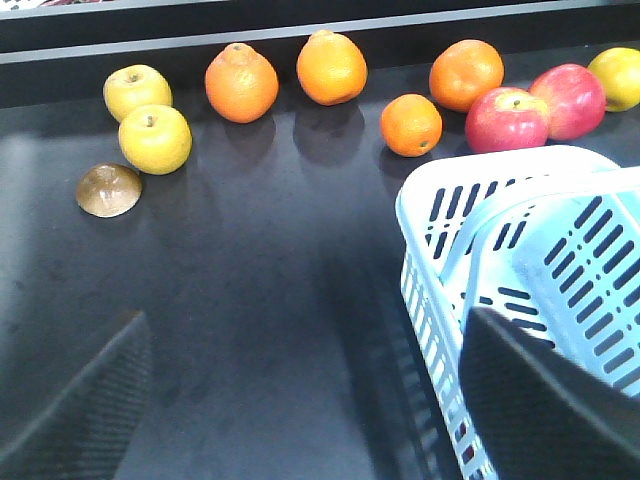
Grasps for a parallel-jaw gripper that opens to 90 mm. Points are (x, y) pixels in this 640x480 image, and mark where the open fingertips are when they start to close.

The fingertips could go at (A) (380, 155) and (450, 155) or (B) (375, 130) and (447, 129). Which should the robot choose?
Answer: B

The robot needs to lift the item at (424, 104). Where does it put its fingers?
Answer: [[376, 127], [444, 127]]

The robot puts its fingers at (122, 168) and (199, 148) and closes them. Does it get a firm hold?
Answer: No

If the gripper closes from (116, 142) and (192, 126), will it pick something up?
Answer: Yes

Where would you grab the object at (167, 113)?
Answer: [[117, 151], [194, 133]]

